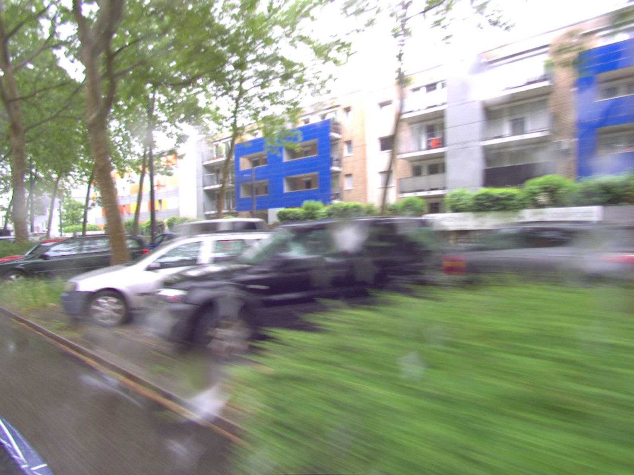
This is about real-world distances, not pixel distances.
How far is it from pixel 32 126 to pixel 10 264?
17.7 m

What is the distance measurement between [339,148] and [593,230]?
28426mm

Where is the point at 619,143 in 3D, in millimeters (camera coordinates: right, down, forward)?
(15411, -4671, 19934)

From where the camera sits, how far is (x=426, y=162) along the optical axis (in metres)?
28.9

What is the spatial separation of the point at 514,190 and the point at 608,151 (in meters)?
5.35

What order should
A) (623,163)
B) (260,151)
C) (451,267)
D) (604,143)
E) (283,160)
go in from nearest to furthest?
1. (451,267)
2. (623,163)
3. (604,143)
4. (283,160)
5. (260,151)

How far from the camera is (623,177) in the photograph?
58.0 ft

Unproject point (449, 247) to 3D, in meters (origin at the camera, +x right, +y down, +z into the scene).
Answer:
(1.83, 0.14, 5.43)

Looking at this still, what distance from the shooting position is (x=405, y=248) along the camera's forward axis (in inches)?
206

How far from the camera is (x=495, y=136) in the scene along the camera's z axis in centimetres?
2488

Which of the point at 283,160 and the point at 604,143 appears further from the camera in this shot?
the point at 283,160

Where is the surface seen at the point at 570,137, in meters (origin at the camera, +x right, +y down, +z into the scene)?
(14.64, -5.62, 22.60)

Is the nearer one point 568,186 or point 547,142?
point 568,186

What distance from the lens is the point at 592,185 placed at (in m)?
18.5

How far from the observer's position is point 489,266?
7.36 metres

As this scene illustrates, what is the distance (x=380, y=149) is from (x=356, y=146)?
6.73 feet

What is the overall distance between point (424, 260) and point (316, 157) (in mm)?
29005

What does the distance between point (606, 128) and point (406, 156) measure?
12.3 m

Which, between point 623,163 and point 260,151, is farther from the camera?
point 260,151

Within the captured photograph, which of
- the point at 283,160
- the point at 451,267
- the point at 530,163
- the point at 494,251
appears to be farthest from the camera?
the point at 283,160

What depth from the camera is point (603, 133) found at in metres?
21.8

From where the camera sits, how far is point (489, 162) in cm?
2421

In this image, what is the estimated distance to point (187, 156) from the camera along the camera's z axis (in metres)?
52.5
